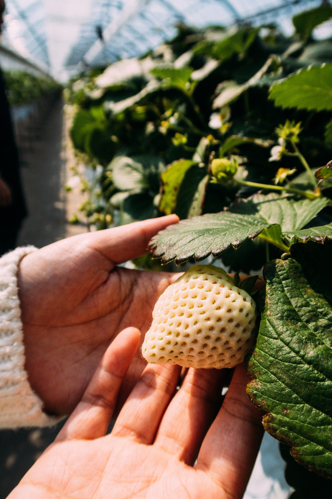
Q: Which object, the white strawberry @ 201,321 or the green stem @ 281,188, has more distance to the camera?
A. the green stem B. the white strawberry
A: A.
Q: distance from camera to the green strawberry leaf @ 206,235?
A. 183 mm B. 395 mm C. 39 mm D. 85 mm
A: A.
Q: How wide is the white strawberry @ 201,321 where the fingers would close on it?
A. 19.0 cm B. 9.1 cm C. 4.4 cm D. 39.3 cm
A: C.
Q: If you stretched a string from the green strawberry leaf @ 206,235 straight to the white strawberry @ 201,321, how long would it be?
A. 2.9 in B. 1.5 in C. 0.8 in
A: B.
